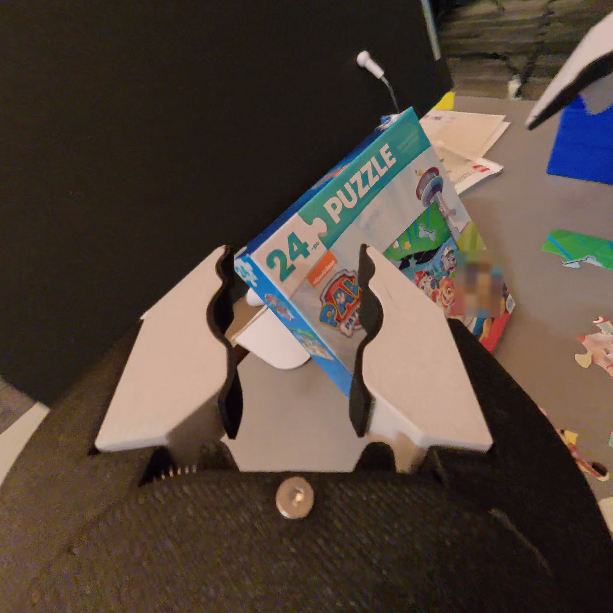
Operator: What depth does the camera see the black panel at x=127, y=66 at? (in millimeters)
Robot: 158 mm
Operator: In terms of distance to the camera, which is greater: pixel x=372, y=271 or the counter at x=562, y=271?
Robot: the counter at x=562, y=271
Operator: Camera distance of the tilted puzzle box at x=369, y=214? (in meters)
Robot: 0.213 m
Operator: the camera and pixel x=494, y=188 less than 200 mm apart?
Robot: no
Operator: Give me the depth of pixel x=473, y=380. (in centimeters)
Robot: 7.7 cm
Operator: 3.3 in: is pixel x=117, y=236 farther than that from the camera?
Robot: yes
